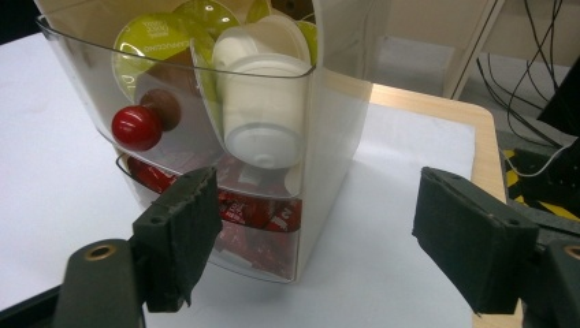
Compared with the spot at pixel (427,49), is the spot at pixel (182,234) closer to the camera? -> Yes
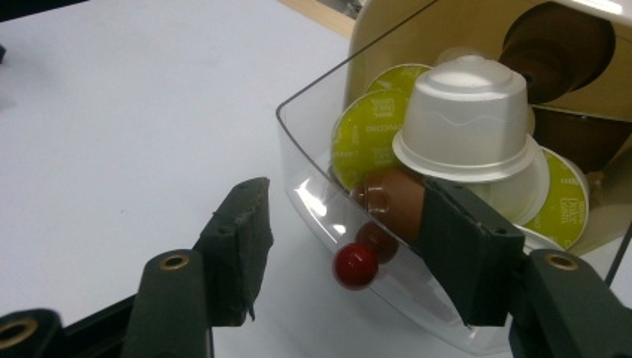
Compared with the spot at pixel (105,64), is the spot at pixel (327,41) closer to the camera? -> No
